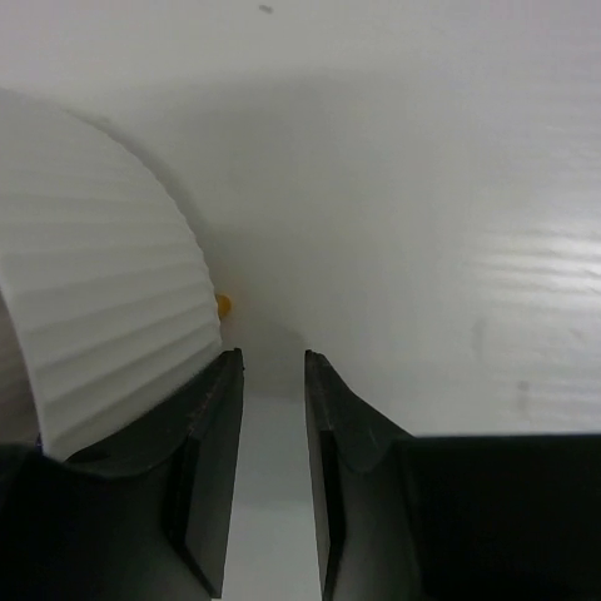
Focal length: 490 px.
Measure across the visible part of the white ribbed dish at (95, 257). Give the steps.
Physical size: about 7.3 cm
Opposite edges: (1, 89), (149, 408)
Apparent size = sqrt((149 - 1)^2 + (408 - 89)^2) = 352 px
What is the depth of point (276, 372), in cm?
16.9
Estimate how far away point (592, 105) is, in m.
0.13
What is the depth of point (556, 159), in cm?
13.6
